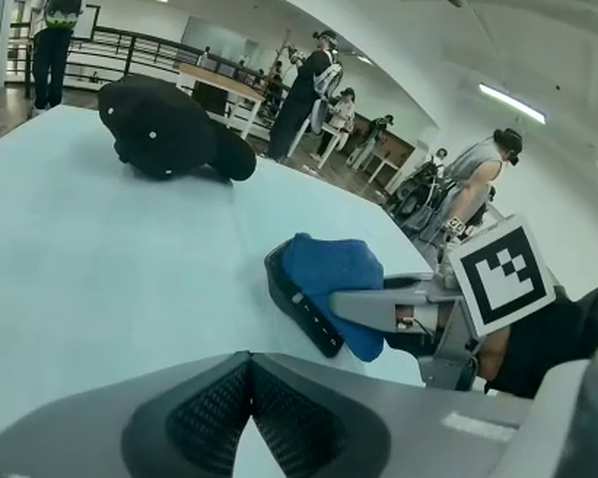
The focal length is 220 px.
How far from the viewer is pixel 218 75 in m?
2.397

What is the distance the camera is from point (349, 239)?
238 mm

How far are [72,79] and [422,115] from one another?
685.0cm

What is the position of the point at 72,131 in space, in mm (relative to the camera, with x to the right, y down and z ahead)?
(-422, -220, 261)

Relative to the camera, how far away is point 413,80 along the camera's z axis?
366.5 cm

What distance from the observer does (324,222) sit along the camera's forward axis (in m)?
0.527

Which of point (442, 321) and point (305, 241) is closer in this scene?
point (442, 321)

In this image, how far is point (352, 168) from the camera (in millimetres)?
5851

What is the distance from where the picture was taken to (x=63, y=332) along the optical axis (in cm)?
10.4

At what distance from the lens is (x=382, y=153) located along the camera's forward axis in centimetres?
553.3

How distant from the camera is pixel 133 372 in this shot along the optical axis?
4.88 inches

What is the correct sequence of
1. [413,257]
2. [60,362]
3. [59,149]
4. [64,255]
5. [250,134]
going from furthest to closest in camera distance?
[250,134] → [413,257] → [59,149] → [64,255] → [60,362]

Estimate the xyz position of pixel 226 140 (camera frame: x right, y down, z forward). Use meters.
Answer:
(-0.106, -0.154, 0.311)

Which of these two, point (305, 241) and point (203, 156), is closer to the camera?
point (305, 241)

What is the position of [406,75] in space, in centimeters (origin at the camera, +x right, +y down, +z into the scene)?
(212.2, -301.1, 355.0)

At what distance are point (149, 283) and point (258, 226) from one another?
0.679 feet

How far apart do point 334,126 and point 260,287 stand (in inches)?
165.29

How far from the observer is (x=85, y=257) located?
15.6 centimetres

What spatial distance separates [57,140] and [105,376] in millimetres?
419

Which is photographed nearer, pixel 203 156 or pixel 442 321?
pixel 442 321

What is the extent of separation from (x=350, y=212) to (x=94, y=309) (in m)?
0.671

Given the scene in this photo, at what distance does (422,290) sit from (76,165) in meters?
0.467

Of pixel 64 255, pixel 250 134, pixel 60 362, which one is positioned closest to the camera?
pixel 60 362
